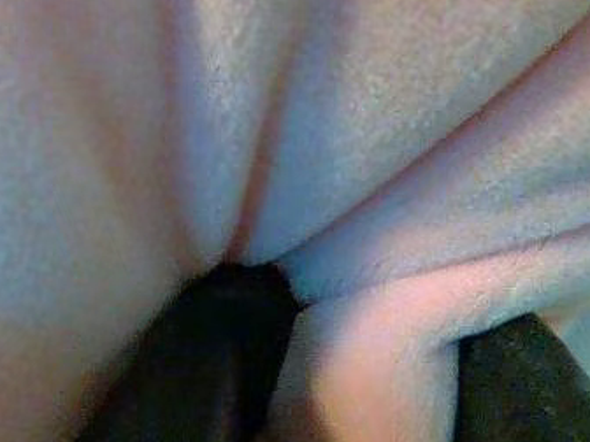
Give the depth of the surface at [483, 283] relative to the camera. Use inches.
about 2.9 in
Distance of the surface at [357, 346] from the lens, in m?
about 0.077 m
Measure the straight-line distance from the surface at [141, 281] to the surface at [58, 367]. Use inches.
about 0.5 in
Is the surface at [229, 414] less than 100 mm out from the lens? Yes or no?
yes
